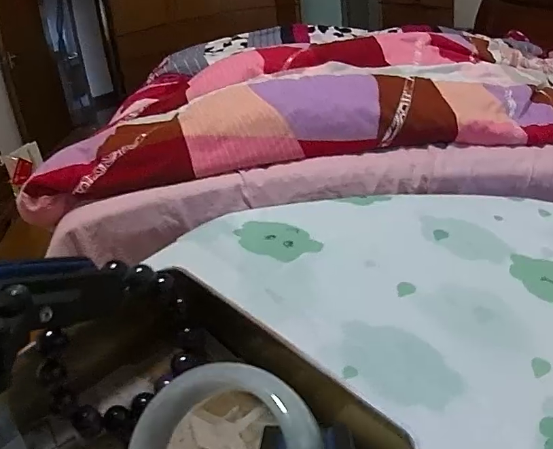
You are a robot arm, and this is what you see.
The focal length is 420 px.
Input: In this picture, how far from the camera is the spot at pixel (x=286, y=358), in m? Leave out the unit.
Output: 0.15
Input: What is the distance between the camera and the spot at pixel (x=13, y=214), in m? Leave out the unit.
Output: 2.00
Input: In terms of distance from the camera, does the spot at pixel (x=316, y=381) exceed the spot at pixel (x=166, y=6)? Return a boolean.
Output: false
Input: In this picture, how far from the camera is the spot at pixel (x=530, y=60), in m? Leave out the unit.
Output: 1.23
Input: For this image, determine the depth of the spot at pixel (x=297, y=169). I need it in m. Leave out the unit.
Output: 0.78
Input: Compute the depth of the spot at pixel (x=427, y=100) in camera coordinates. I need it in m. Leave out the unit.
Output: 0.85
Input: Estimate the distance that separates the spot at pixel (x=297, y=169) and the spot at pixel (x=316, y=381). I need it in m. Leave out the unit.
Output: 0.66
